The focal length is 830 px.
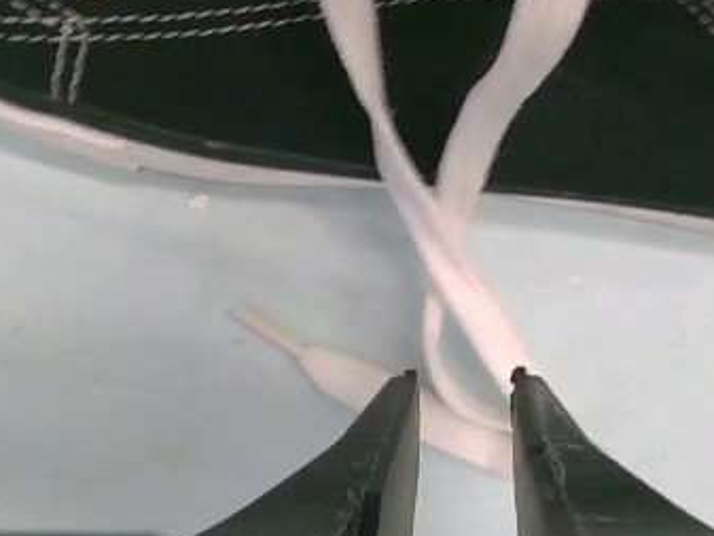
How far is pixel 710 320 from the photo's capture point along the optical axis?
7.59 inches

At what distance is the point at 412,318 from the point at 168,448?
0.221ft

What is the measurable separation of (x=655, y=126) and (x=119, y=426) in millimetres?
142

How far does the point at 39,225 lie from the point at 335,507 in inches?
5.47

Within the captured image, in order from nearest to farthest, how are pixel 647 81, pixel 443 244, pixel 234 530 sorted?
1. pixel 234 530
2. pixel 647 81
3. pixel 443 244

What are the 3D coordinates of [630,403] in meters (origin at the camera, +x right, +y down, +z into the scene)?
(0.068, 0.034, 0.197)

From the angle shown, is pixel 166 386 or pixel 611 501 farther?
pixel 166 386

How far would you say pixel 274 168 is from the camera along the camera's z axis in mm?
172

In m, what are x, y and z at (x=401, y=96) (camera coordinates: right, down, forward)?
(0.009, -0.033, 0.159)

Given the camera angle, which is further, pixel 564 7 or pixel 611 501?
pixel 564 7

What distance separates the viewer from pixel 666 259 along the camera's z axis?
0.192 metres

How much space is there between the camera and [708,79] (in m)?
0.143

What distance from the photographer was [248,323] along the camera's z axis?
7.93 inches

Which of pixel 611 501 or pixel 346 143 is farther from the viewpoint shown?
pixel 346 143

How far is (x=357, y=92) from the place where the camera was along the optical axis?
0.161m

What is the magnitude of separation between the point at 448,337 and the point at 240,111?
72mm

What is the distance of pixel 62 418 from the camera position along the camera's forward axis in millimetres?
208

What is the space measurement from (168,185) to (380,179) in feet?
0.182

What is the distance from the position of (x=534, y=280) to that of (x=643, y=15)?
7.3 cm

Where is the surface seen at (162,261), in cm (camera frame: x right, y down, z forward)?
(-4.5, -0.1, 20.1)

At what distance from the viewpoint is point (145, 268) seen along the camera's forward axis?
0.663 ft

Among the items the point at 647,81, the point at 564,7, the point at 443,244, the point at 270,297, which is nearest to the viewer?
the point at 564,7

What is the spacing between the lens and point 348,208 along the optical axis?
0.644 ft
